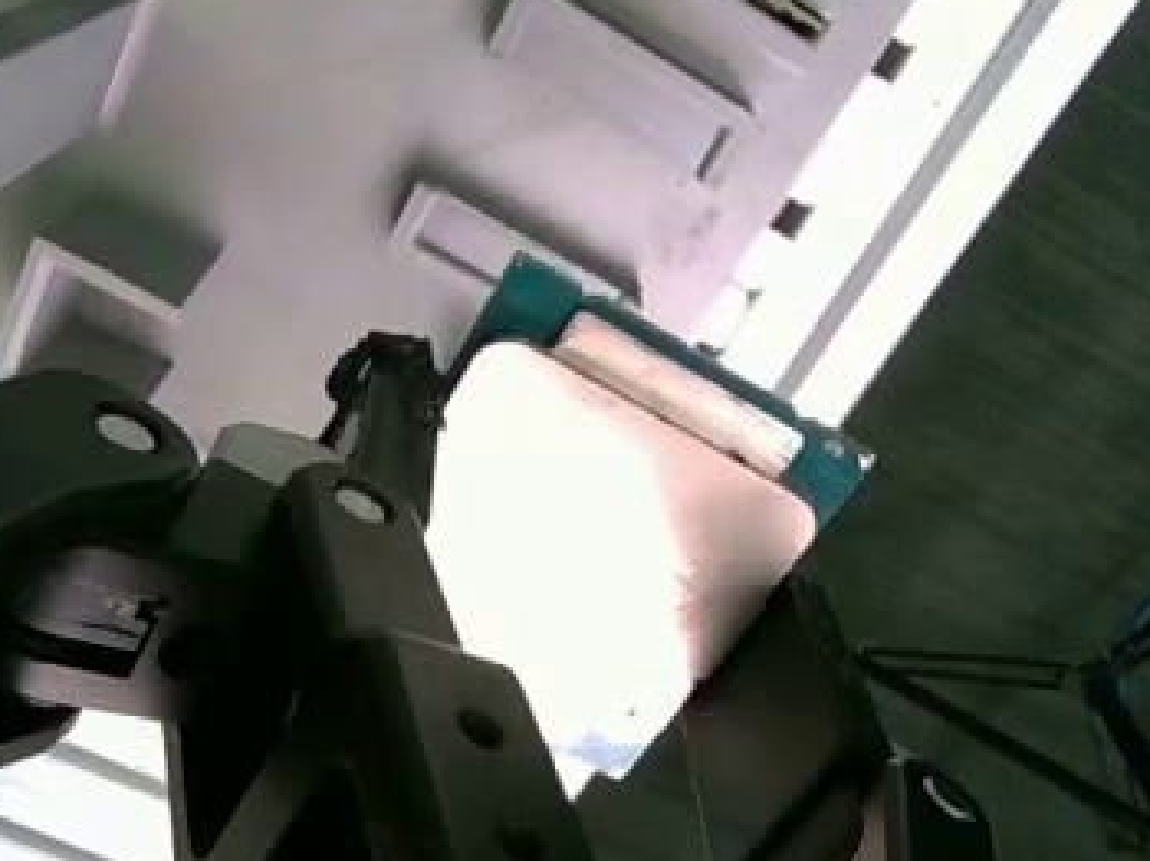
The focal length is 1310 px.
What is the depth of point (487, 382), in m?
0.14
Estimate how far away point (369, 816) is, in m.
0.08
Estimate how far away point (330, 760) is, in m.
0.09
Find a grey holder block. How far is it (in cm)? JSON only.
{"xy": [652, 100], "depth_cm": 27.4}
